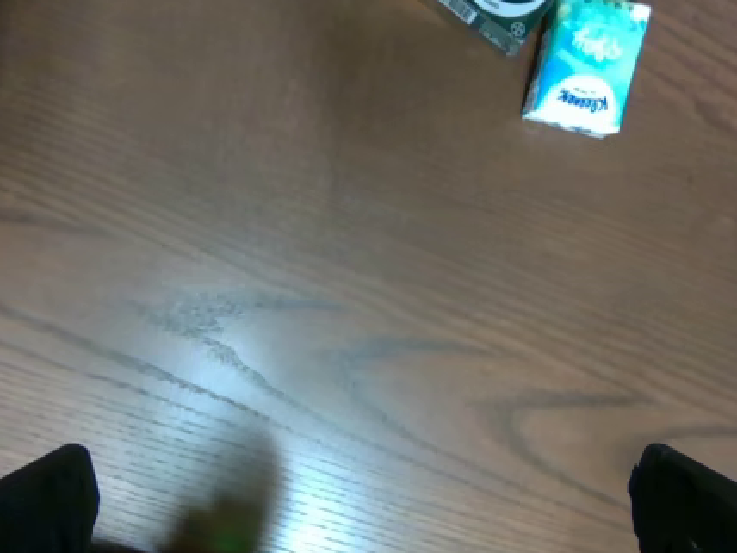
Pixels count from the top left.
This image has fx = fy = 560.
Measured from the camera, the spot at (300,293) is three hundred forty-five millimetres away.
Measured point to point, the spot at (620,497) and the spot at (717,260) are one hundred seventy-three millimetres apart.
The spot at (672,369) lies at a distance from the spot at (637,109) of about one hundred seventy-four millimetres.
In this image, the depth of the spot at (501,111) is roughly three hundred forty-eight millimetres.
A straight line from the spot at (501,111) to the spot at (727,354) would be two hundred twenty-eight millimetres long.
